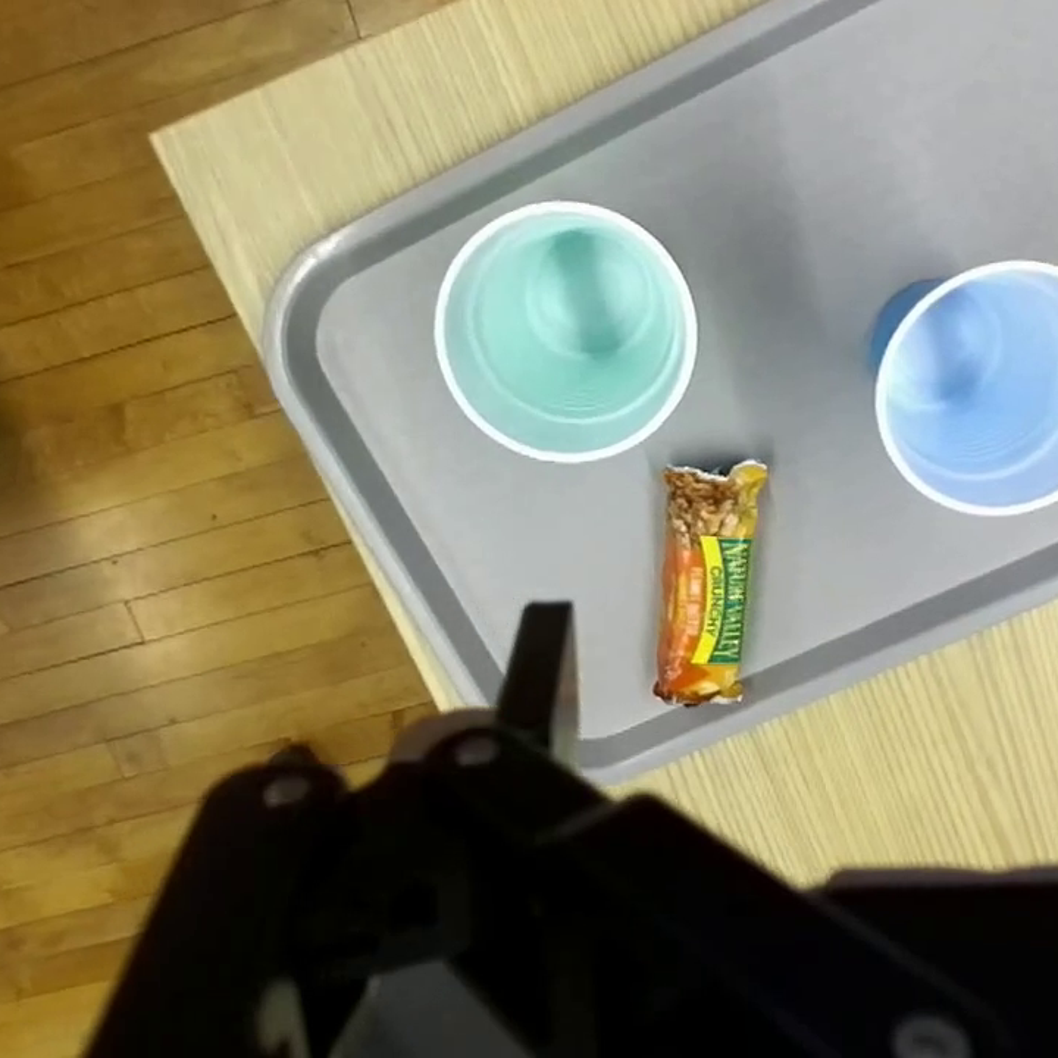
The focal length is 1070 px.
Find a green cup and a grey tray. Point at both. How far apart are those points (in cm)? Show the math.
Green cup: pixel (566, 328), depth ≈ 49.8 cm
Grey tray: pixel (866, 144), depth ≈ 47.2 cm
Gap across the image ≈ 15.4 cm
Depth gap = 49.8 − 47.2 = 2.6 cm
Distance = √(gap across the image² + depth gap²) = √(15.4² + 2.6²) = 15.6 cm
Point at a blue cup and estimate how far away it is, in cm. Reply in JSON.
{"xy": [1002, 357], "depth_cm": 49.5}
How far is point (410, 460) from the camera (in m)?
0.520
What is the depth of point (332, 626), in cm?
134.7
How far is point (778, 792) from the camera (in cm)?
58.1
